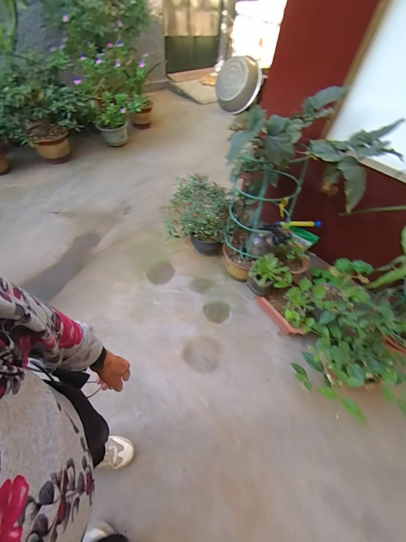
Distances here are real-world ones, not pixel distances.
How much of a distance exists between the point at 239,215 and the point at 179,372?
0.810 metres

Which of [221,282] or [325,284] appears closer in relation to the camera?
[325,284]

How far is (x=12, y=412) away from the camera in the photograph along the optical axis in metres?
0.190

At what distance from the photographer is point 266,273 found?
1.150 m

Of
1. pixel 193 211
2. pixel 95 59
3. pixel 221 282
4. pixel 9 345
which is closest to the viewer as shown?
pixel 9 345

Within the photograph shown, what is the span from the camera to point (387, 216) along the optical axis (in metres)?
1.243

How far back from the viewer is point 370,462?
921mm

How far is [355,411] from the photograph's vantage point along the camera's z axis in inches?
30.19

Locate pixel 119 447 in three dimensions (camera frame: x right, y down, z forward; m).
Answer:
(-0.317, 0.670, 0.902)

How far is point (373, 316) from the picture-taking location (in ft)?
3.098

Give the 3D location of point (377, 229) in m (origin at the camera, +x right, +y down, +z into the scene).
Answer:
(0.961, -0.226, 1.304)

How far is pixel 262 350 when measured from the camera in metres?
1.211

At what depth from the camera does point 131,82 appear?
6.838ft

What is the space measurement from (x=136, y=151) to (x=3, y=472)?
8.477ft

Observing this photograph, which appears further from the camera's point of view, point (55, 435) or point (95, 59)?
point (95, 59)

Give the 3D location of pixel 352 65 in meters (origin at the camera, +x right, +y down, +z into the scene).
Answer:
(0.630, -0.863, 0.999)

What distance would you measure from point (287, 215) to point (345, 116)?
58.0cm

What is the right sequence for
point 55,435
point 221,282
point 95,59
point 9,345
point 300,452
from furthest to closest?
point 95,59
point 221,282
point 300,452
point 55,435
point 9,345

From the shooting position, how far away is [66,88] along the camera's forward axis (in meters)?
1.711

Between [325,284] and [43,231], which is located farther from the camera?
[43,231]

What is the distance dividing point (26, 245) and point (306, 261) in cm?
174.5

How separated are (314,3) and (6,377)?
1.688m

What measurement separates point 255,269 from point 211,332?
15.98 inches
